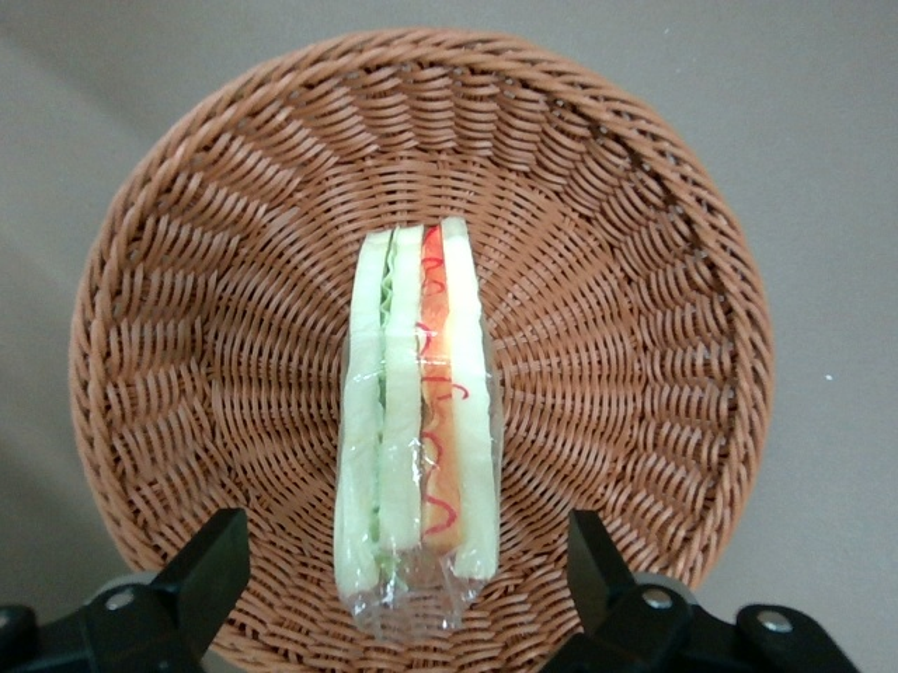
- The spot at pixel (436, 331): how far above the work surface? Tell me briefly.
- Its height is 7.5 cm.
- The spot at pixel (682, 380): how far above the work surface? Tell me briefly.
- It's 3.0 cm up.
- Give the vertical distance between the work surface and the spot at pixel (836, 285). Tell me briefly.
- It's 0.0 cm up.
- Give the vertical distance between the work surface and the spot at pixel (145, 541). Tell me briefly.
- Its height is 5.1 cm.
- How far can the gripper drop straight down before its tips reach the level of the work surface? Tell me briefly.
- I'd estimate 11.8 cm.
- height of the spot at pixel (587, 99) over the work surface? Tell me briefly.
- Its height is 5.6 cm.
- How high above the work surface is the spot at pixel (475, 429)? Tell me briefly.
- It's 9.8 cm up.
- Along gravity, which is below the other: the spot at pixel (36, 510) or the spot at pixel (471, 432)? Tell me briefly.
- The spot at pixel (36, 510) is lower.
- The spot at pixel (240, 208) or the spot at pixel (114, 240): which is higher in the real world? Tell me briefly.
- The spot at pixel (114, 240) is higher.
